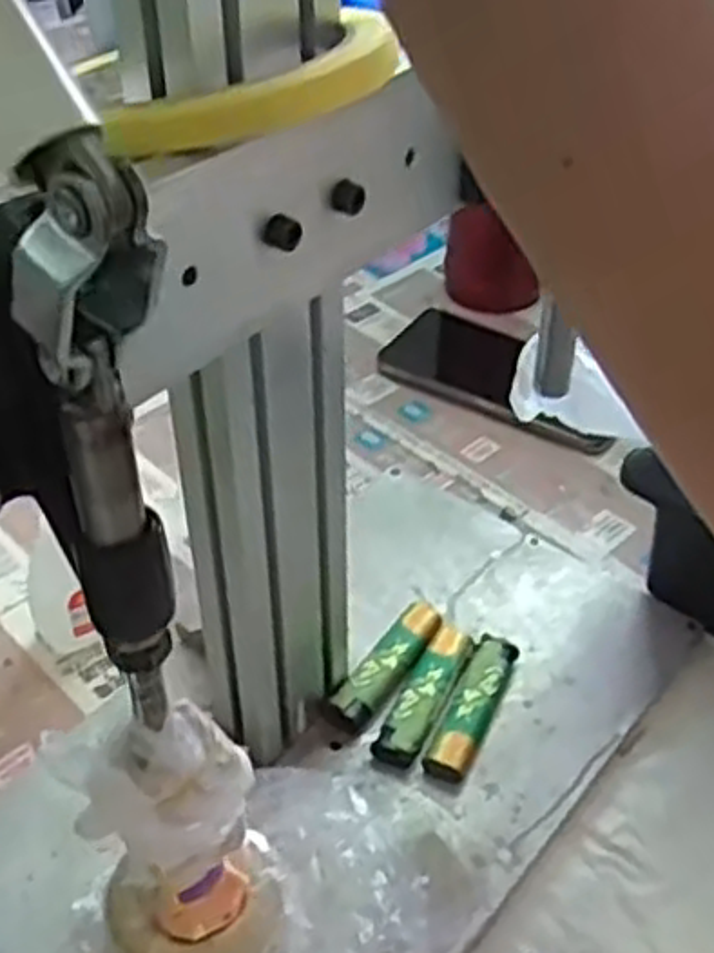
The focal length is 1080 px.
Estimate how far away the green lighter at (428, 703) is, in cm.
51.6
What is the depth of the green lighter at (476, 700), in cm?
51.0
